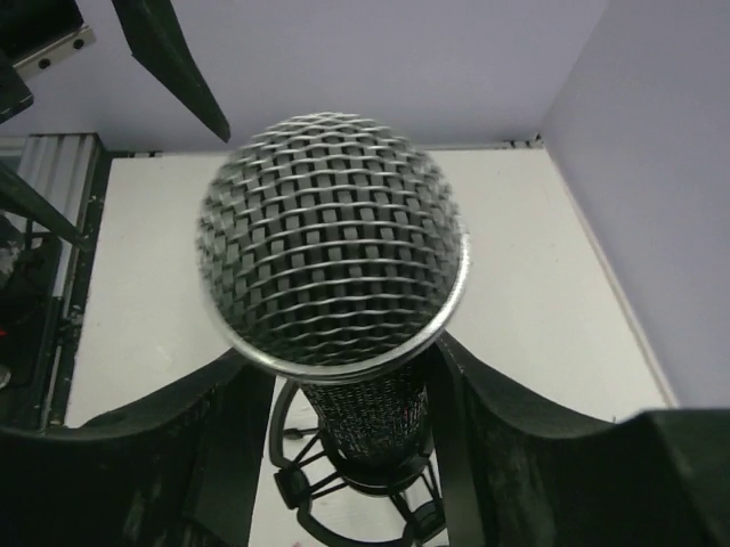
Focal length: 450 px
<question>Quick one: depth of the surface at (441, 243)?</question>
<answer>0.099 metres</answer>
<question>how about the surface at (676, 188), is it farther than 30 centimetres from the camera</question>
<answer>yes</answer>
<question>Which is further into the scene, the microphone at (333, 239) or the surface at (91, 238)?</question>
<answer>the surface at (91, 238)</answer>
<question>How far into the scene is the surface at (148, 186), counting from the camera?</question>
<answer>0.645 metres</answer>
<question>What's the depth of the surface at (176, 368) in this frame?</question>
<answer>0.515 metres</answer>
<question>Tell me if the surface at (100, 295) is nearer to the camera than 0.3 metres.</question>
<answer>no</answer>
